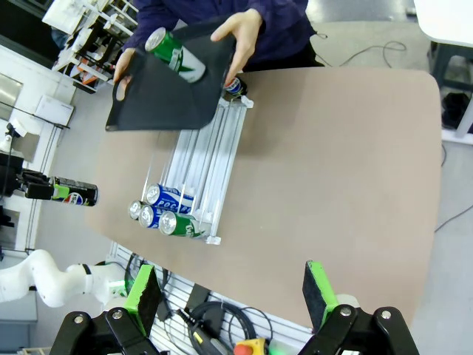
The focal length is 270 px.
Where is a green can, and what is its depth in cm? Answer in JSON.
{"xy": [178, 225], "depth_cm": 55.3}
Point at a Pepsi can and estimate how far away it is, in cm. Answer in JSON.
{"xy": [150, 214], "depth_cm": 59.0}
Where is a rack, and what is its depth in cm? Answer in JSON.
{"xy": [197, 168], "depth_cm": 72.7}
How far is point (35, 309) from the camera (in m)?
3.12
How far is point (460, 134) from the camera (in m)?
1.01
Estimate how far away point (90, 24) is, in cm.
214.9
